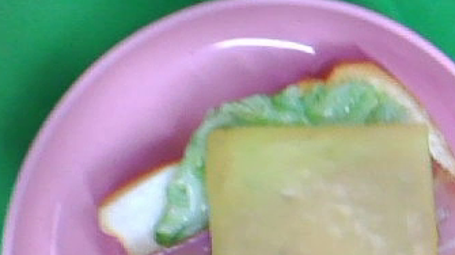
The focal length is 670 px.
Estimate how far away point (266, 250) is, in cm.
24.2
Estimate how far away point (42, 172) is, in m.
0.25
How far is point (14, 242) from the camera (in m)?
0.24
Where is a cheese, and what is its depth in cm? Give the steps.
Pixel: (322, 220)
Edges: (212, 244), (435, 223)
Apparent span = √((435 − 212)² + (244 − 223)²) = 224 px
Physical span ≈ 8.4 cm
Depth = focal length × physical span / apparent span = 670 × 8.4 / 224 = 25.1 cm
